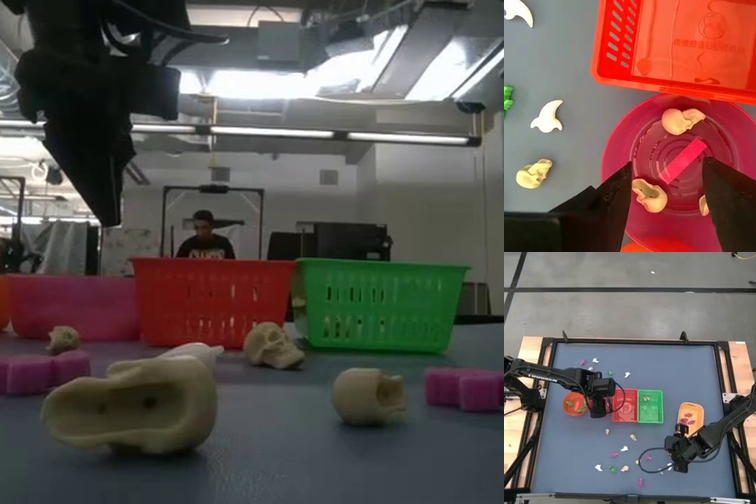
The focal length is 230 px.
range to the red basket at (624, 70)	7.1 inches
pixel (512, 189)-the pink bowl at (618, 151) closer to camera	the pink bowl at (618, 151)
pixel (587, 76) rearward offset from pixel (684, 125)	1.4 inches
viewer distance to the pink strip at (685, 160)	7.6 inches
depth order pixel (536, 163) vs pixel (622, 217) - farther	pixel (536, 163)
